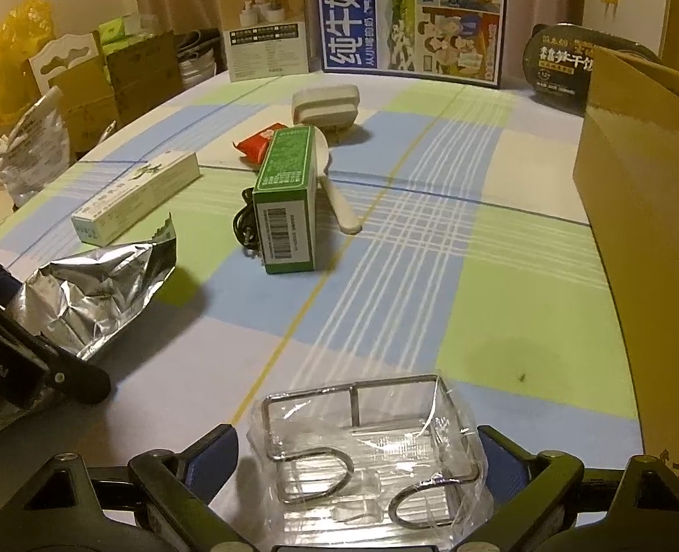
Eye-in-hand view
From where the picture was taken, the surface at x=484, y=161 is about 14.3 in away.
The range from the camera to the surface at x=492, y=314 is 8.6 in.
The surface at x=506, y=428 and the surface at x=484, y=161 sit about 10.6 in from each other.
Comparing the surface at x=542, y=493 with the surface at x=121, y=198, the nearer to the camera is the surface at x=542, y=493.
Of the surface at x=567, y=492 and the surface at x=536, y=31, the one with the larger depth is the surface at x=536, y=31.
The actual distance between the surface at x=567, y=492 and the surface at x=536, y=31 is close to 23.5 in.
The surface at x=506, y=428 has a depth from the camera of 6.4 in.
